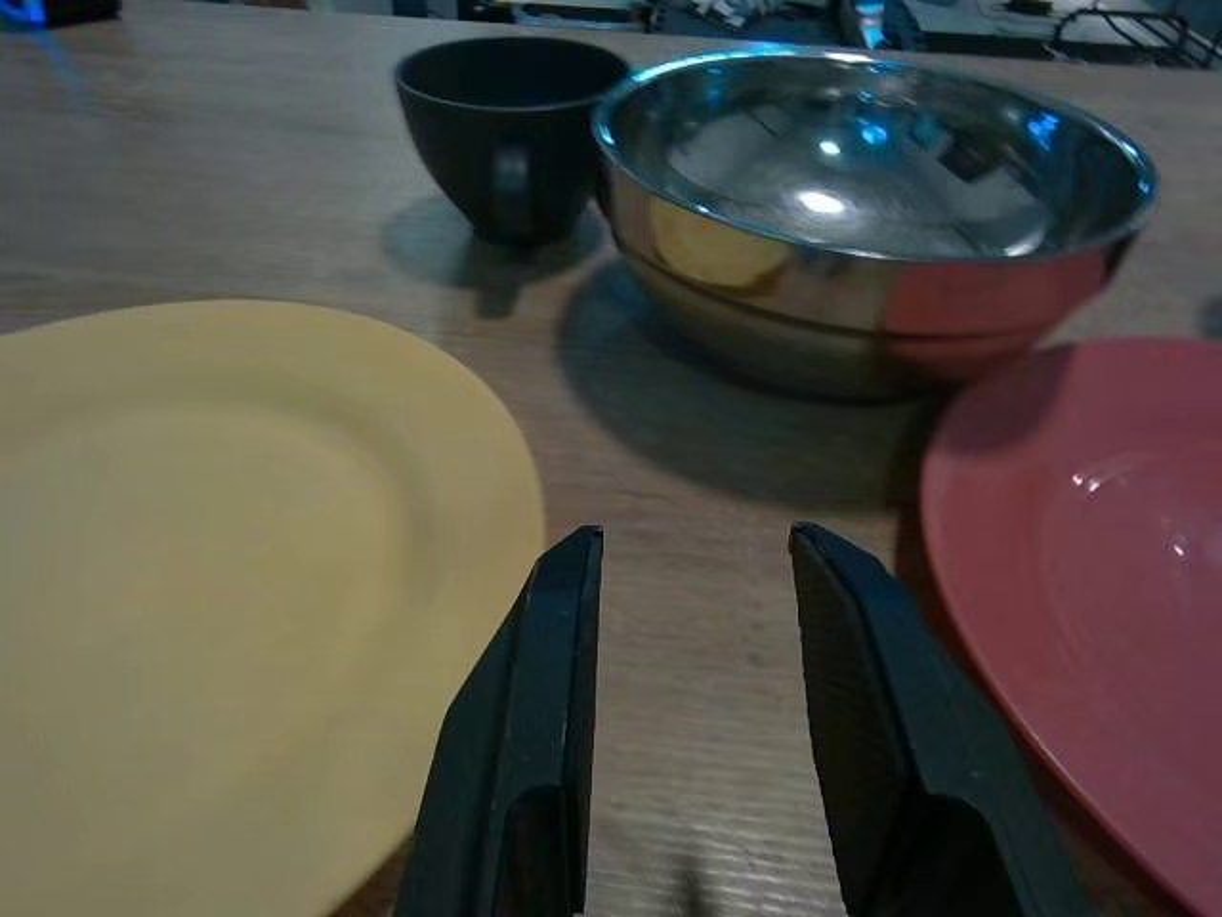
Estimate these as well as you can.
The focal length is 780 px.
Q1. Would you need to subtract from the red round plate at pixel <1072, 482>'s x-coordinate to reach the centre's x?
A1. yes

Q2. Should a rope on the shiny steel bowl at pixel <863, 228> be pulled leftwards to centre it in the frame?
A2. yes

